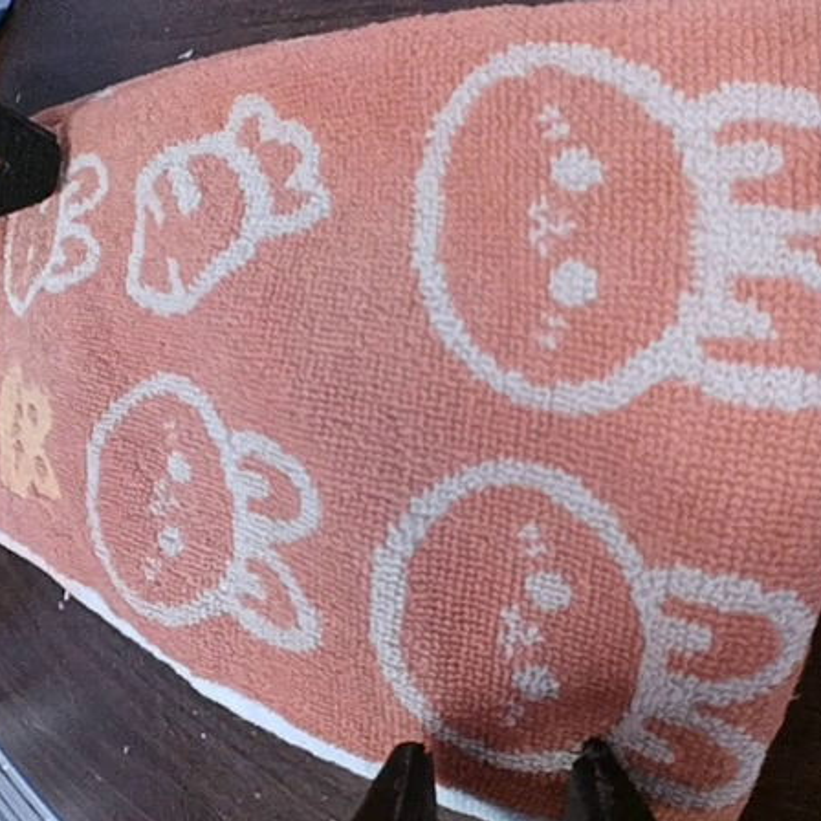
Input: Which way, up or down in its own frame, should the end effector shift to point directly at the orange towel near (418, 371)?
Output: Up
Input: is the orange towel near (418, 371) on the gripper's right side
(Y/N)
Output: N
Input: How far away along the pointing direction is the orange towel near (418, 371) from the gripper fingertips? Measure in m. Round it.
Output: Around 0.02 m
